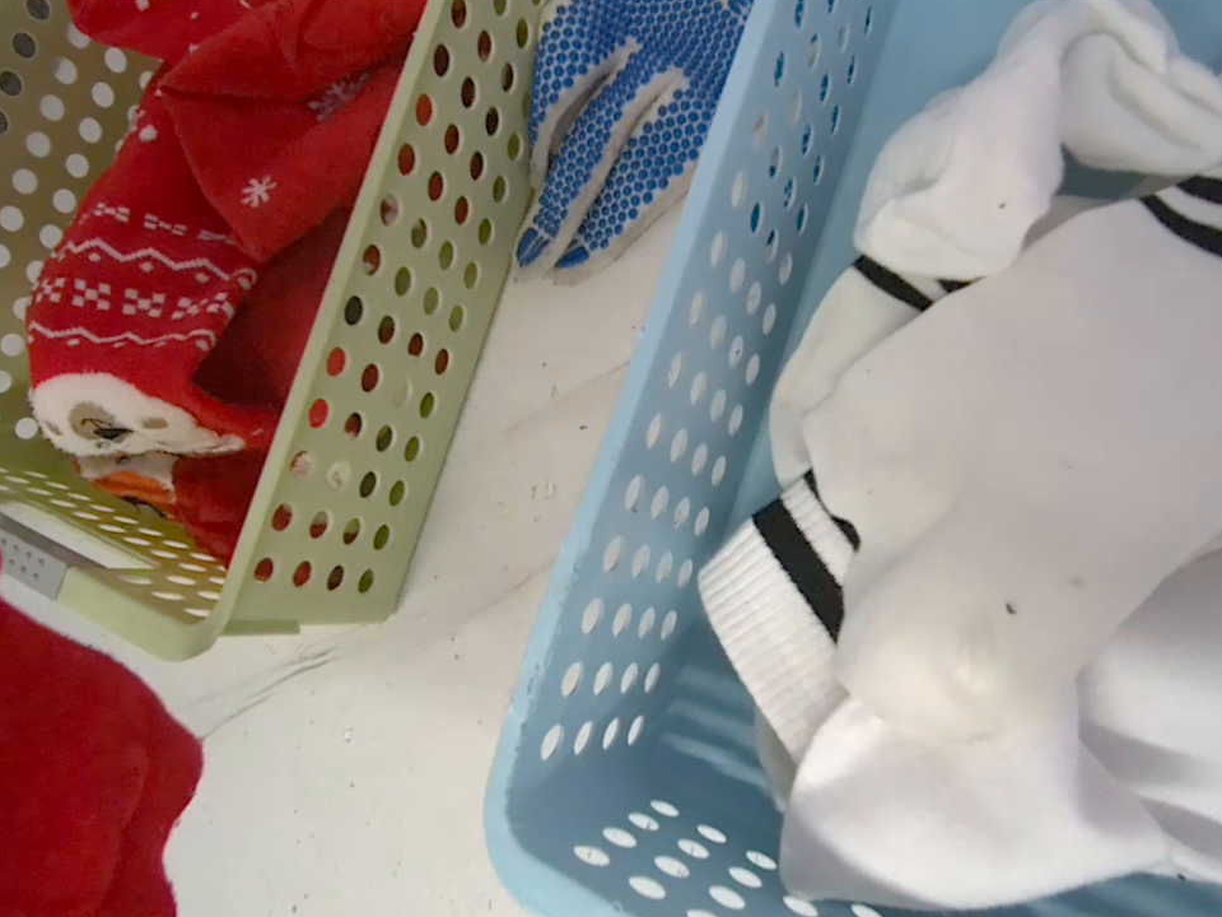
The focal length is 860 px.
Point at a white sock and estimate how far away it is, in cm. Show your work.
Pixel: (1193, 344)
Endpoints: (992, 279), (1209, 538)
Size in the image = sqrt((1209 - 992)**2 + (538 - 279)**2) = 338 px
Real size ~ 7.0 cm
Depth = focal length * real size / size in the image = 860 * 7.0 / 338 = 17.8 cm
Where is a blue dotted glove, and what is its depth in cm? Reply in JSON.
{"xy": [640, 31], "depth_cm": 30.4}
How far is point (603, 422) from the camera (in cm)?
29.4
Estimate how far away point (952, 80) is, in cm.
26.6
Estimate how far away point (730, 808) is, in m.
0.247
